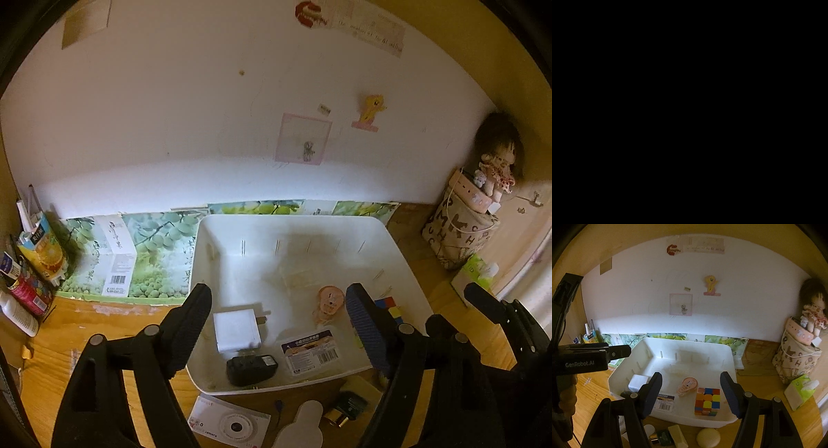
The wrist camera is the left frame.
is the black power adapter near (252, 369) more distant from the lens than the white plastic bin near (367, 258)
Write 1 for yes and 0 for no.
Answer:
0
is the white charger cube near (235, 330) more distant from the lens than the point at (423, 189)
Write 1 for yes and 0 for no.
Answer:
0
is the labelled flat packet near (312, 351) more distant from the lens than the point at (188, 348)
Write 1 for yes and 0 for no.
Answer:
1
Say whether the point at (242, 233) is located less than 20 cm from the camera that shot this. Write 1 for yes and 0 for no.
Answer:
0
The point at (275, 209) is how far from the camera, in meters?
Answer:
Depth: 0.337 m.
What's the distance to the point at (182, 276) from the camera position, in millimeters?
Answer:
Maybe 317 mm.
